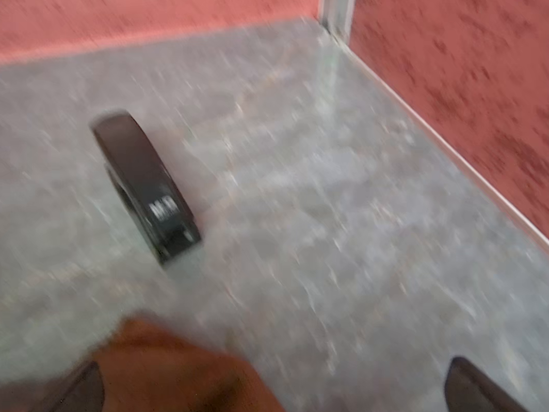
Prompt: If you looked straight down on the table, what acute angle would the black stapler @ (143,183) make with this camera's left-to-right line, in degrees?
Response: 54

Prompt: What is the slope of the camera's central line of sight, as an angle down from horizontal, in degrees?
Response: 48

